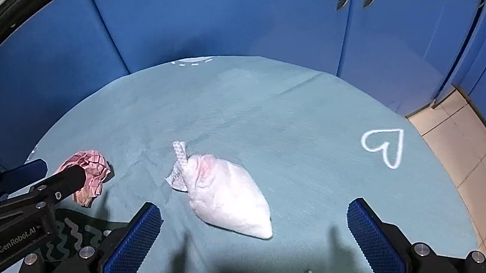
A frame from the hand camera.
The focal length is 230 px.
Input: Would a ruler show the white plastic bag at (225, 197) as wider than 7 cm? Write 1 for yes and 0 for no.
Output: 0
